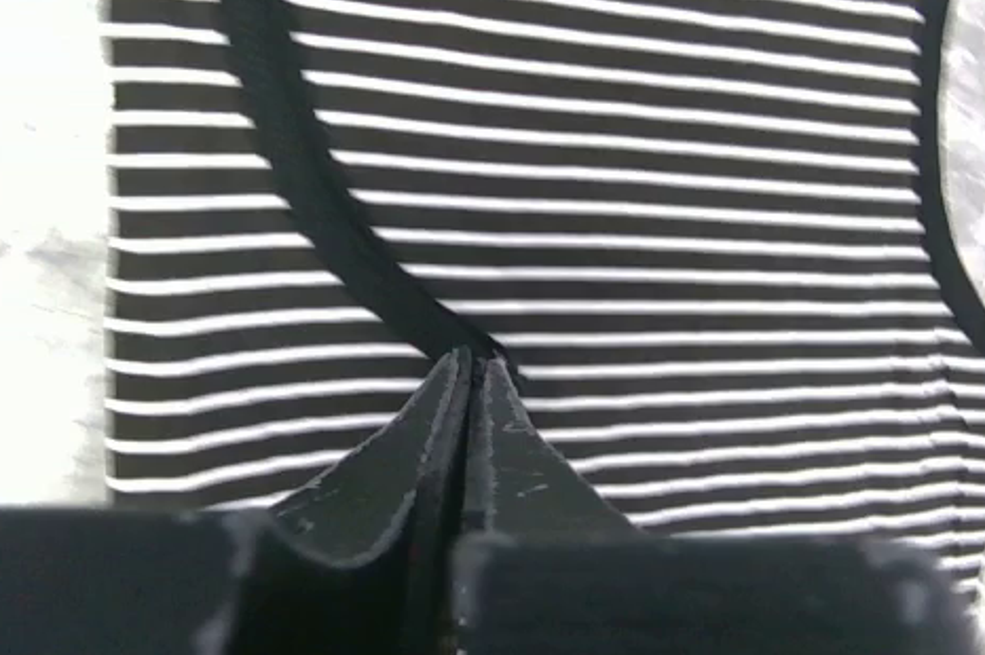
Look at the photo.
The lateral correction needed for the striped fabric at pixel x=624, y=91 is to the right.
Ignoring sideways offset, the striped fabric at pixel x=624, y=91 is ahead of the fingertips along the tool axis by 0.111m.
